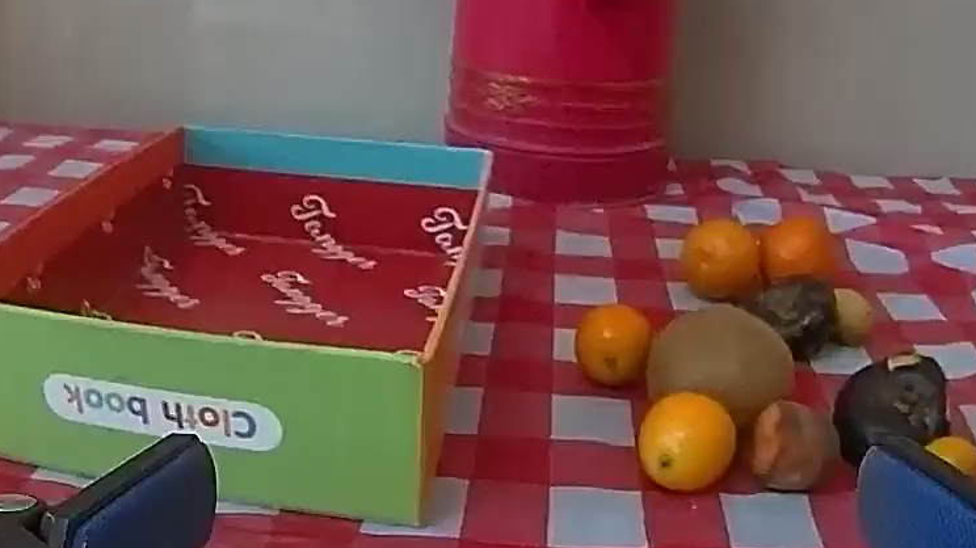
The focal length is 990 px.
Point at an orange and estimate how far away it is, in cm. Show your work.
Pixel: (689, 435)
Edge pixels: (638, 441), (736, 441)
Size in pixels = 736 - 638 = 98 px
True size ~ 3.0 cm
Depth = focal length * true size / size in pixels = 990 * 3.0 / 98 = 30.3 cm
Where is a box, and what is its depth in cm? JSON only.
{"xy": [266, 294], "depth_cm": 39.9}
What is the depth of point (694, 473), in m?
0.281
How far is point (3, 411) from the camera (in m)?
0.253
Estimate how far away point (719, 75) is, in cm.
67.3
